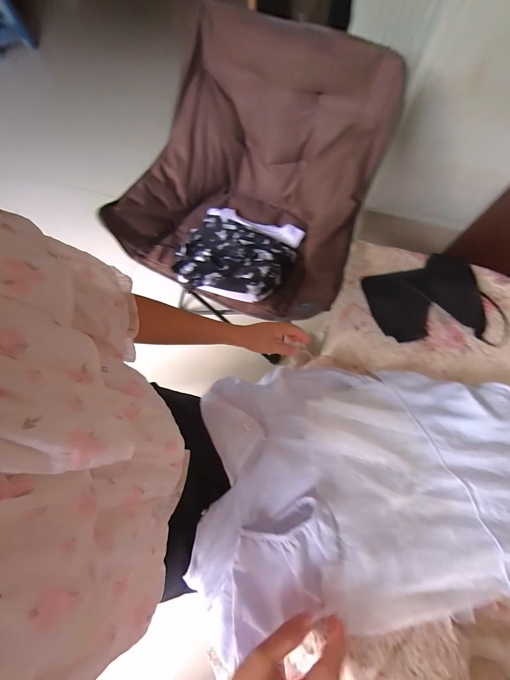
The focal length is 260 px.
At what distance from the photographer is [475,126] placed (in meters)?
0.679

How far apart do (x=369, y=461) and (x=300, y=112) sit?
0.725 metres

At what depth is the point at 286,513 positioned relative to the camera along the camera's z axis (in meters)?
0.369

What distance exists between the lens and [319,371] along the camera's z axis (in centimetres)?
47.8

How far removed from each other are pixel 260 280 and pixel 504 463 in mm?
541

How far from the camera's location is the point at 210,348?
0.951 m

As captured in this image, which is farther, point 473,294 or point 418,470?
point 473,294

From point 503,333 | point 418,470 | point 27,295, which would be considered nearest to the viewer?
point 27,295

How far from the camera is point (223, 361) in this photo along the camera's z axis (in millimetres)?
959

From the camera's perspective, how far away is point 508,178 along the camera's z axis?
0.715m

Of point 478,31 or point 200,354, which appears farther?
point 200,354

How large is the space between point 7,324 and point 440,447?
524 mm

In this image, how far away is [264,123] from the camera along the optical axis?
24.63 inches

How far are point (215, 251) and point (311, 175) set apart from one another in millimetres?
314

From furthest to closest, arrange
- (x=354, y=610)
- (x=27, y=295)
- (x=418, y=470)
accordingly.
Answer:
(x=418, y=470), (x=354, y=610), (x=27, y=295)

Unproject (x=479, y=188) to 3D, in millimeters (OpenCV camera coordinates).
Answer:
(669, -452, 768)

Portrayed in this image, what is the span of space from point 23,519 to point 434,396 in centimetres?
50.7

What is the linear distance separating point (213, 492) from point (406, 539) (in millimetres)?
309

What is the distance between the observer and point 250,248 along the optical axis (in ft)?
2.206

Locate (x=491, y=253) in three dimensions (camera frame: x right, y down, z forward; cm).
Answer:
(64.3, -23.6, 70.1)

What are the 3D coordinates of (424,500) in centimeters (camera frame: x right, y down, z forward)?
(23.6, 22.4, 36.0)

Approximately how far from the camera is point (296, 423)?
419mm

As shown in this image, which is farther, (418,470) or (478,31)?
(478,31)
